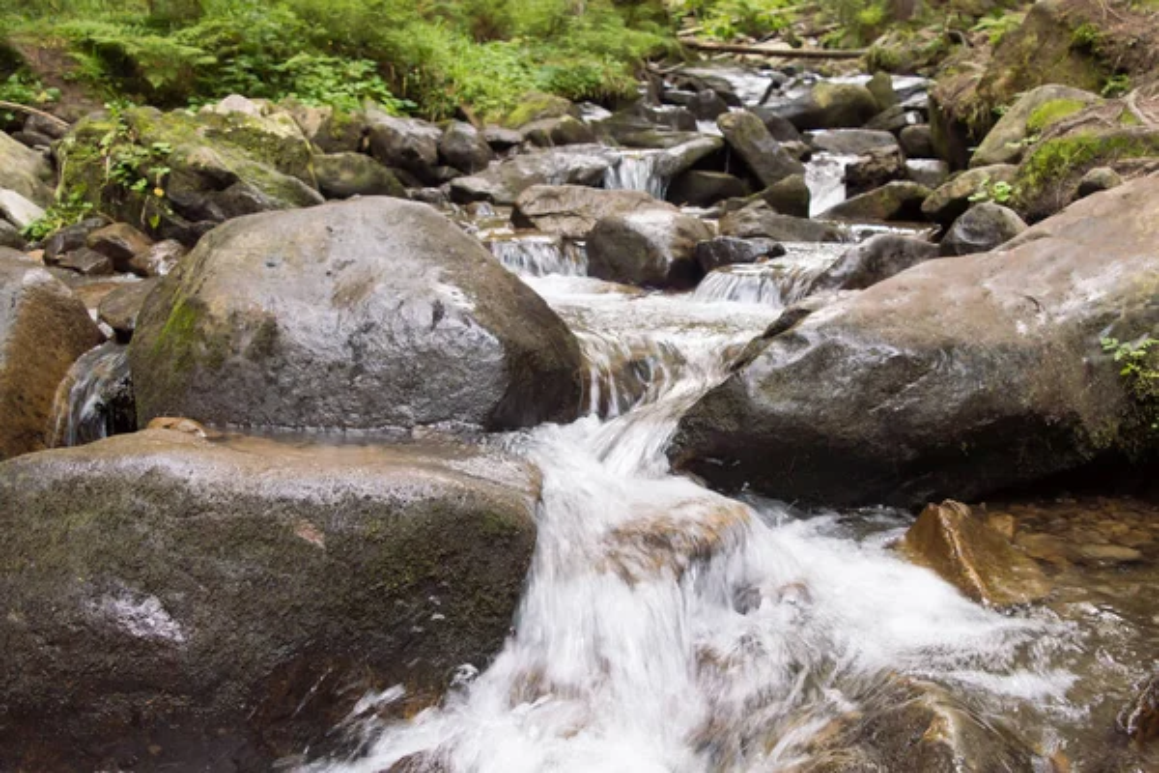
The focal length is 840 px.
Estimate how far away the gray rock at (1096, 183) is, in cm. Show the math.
Edge pixels: (1075, 191), (1121, 176)
Physical size ~ 34.8 cm
Size in the image = sqrt((1121 - 1075)**2 + (191 - 176)**2) = 48 px
Distance = focal length * physical size / size in the image = 840 * 34.8 / 48 = 609.0 cm
